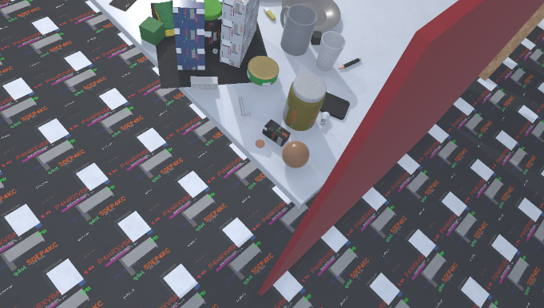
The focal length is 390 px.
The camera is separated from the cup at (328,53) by 1055 mm.
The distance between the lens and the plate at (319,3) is 1266 mm.
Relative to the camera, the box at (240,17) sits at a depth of 936 mm.
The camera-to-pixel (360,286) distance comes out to 1761 mm.
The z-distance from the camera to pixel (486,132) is 2370 mm.
